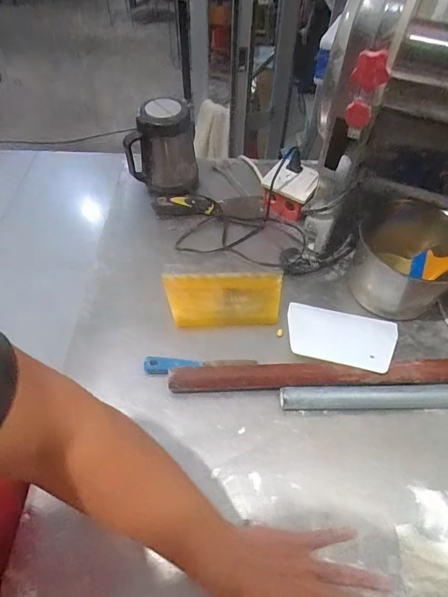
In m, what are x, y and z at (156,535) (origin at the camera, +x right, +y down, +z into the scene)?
(-0.054, 0.189, 0.305)

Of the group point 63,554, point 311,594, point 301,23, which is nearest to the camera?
point 311,594

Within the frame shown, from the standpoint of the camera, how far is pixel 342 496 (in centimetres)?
42.5

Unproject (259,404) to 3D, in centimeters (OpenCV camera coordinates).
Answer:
(4.6, 13.7, 49.1)

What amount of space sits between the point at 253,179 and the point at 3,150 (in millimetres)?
1353

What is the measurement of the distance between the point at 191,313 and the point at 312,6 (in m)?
0.993

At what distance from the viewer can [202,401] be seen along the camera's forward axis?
49.2 cm

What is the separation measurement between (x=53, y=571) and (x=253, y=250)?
481 millimetres

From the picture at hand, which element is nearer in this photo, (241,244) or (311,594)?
(311,594)

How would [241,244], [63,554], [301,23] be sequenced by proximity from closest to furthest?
[63,554]
[241,244]
[301,23]

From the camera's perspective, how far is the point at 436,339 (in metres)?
0.544

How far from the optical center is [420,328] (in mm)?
554

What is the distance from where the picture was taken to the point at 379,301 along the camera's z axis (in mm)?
549

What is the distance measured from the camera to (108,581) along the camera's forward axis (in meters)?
0.381

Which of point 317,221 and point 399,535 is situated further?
point 317,221

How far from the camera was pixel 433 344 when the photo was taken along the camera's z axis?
1.772 feet

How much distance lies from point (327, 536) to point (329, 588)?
4.2 cm

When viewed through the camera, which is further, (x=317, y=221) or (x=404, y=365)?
(x=317, y=221)

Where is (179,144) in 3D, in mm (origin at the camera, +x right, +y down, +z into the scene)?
(-75, -259, 644)

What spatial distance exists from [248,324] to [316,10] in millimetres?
968

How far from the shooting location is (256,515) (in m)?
0.414

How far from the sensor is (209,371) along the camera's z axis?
1.577 ft

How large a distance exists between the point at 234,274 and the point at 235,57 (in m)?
0.497
